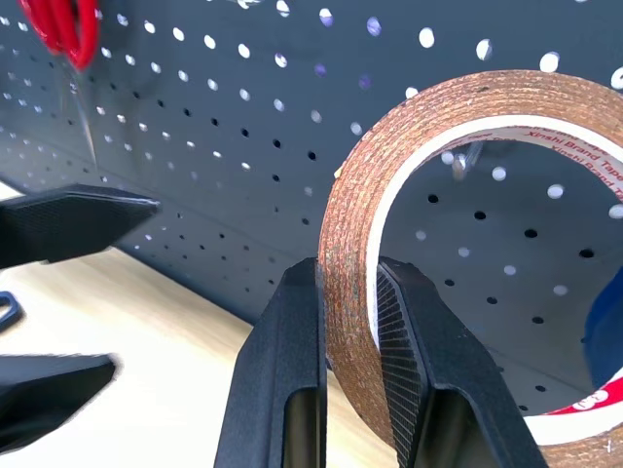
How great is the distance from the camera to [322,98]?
0.184 m

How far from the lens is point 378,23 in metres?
0.157

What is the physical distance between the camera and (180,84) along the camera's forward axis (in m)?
0.227

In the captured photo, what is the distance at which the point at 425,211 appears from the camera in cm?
18.9

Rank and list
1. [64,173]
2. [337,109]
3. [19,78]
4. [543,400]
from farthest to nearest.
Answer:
1. [64,173]
2. [19,78]
3. [543,400]
4. [337,109]

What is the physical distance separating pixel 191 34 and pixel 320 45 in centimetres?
7.9

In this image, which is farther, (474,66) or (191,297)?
(191,297)

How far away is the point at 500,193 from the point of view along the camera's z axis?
0.542 feet

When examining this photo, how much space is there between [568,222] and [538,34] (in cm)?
7.5

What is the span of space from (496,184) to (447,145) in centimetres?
8.1

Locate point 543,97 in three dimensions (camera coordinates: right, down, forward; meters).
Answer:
(0.059, -0.034, 0.094)

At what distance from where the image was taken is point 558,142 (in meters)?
0.100

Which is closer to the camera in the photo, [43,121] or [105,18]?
[105,18]

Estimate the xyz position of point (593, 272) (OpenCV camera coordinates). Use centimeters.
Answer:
(12.4, 1.7, 16.3)

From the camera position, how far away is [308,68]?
18.1 centimetres

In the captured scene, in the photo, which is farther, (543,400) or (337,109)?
(543,400)

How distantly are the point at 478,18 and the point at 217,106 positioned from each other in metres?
0.141

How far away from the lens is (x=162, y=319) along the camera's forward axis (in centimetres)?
33.7

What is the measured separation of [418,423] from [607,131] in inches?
3.33

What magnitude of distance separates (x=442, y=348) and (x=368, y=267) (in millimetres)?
32

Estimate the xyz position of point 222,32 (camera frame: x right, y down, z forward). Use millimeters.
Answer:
(-43, -102, 195)

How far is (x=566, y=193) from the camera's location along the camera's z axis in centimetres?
15.2

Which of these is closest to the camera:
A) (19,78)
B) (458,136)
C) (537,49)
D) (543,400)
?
(458,136)
